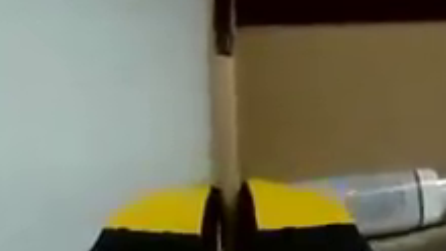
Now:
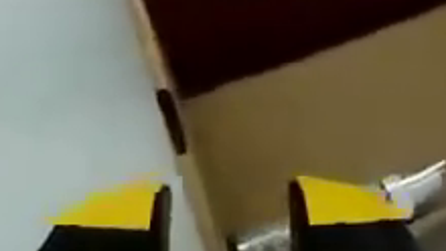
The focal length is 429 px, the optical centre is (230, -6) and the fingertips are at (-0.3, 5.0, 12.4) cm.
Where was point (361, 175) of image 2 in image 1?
[399, 159]
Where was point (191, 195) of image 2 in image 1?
[219, 109]
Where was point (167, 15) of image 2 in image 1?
out of view
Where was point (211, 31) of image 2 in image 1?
out of view
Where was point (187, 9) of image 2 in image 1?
out of view
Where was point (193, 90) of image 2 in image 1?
[247, 20]
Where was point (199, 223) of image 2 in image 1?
[217, 139]
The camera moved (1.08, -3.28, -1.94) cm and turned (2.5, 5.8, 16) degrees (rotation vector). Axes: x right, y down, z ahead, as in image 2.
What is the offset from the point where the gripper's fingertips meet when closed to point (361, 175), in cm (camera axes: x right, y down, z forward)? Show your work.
Same point in image 1: (399, 159)
Lens distortion: too large to triangulate
Depth by eye ~ 22.2 cm
Right of the camera ~ 7.5 cm
Down from the camera ~ 10.4 cm
Offset = (right, down, depth) - fingertips = (7.5, 10.4, 22.2) - (-0.3, 5.0, 12.4) = (7.8, 5.4, 9.8) cm
Between the fingers? no
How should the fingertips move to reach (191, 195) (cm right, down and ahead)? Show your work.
Same point in image 1: (219, 109)
Lens distortion: too large to triangulate
Depth by eye ~ 14.2 cm
Right of the camera ~ -1.4 cm
Down from the camera ~ 7.3 cm
Offset = (right, down, depth) - fingertips = (-1.4, 7.3, 14.2) - (-0.3, 5.0, 12.4) = (-1.1, 2.3, 1.8) cm
Between the fingers? no
